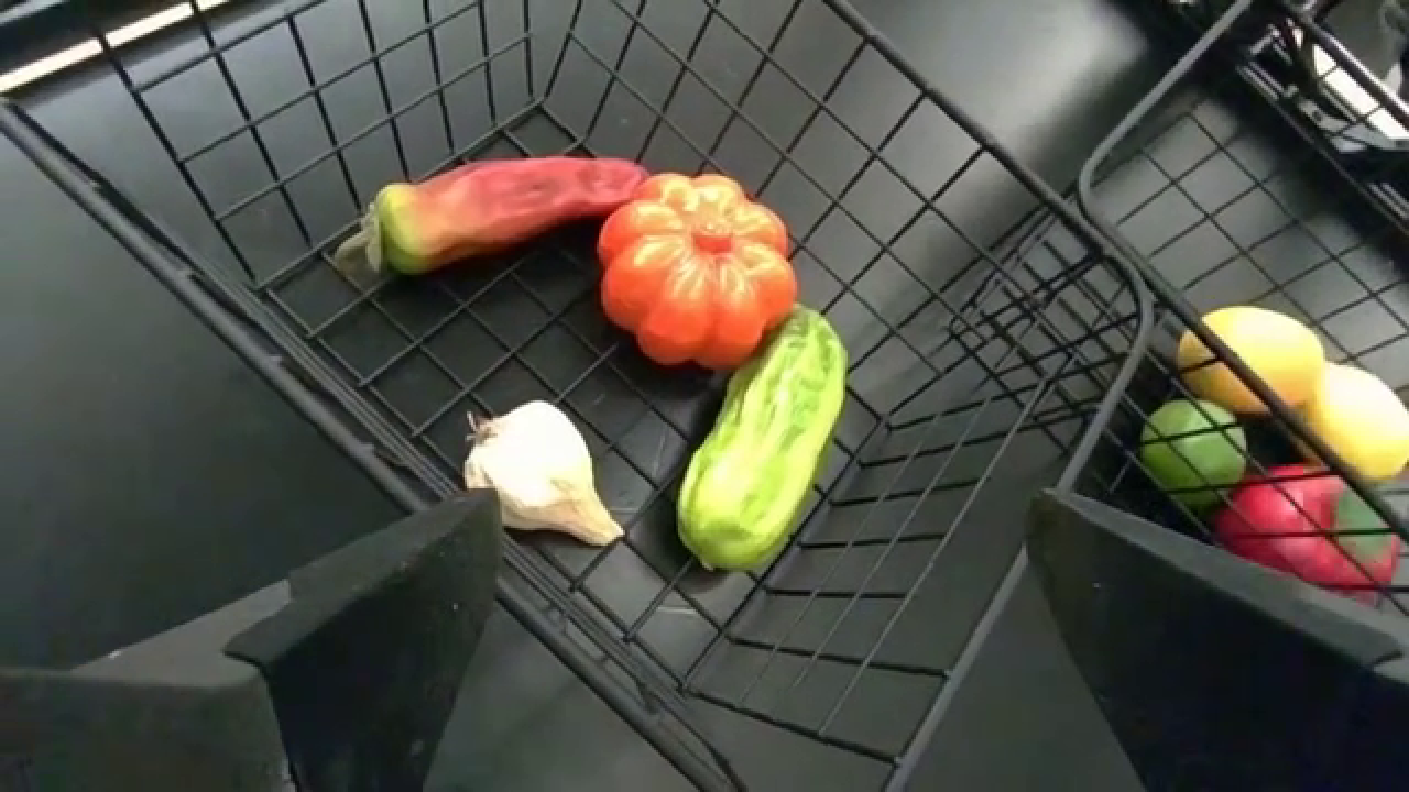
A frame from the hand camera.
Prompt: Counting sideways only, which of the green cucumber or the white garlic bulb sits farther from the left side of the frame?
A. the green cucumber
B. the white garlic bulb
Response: A. the green cucumber

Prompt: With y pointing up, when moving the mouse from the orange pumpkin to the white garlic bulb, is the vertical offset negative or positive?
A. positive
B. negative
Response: B. negative

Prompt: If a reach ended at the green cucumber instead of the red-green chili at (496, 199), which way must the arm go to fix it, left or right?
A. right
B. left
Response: B. left

